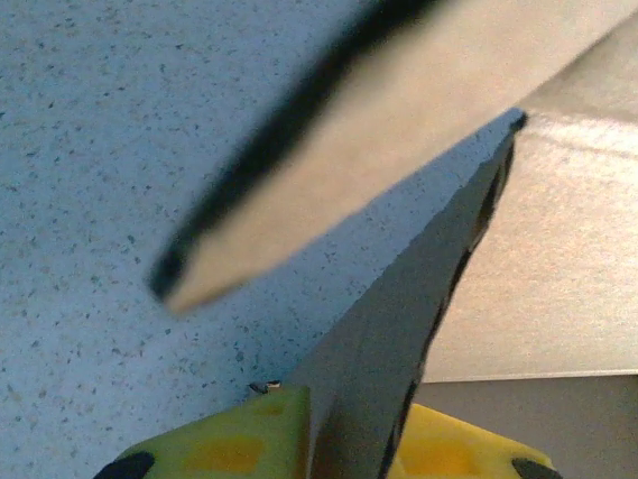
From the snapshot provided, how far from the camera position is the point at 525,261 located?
102 millimetres

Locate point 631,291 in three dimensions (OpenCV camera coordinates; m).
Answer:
(0.091, 0.015, 0.124)

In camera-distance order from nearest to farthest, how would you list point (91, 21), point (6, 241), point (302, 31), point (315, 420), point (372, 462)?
point (372, 462), point (315, 420), point (6, 241), point (91, 21), point (302, 31)

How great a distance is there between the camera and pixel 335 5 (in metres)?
0.301

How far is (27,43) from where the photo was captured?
239 millimetres

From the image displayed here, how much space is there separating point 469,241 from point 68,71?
261mm

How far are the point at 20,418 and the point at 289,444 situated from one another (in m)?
0.193

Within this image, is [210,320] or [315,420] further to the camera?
[210,320]

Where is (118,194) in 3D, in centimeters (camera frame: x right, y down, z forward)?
(-10.6, -2.4, 23.3)

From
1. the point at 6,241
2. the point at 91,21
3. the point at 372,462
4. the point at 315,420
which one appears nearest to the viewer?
the point at 372,462

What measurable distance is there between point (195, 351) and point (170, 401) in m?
0.026

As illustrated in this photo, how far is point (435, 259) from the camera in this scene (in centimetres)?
5.8

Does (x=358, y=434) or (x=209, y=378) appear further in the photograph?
(x=209, y=378)

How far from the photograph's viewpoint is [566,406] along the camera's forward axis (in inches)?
10.41

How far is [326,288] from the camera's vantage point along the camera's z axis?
9.88 inches

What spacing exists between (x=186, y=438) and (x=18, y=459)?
7.20 inches

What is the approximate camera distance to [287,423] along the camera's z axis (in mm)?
72

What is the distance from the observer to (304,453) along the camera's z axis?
0.230 ft

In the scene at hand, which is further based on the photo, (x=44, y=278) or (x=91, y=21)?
(x=91, y=21)

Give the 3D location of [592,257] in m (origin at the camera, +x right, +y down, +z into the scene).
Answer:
(0.065, 0.004, 0.103)

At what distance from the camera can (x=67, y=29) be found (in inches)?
9.72

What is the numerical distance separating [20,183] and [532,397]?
31.0 centimetres
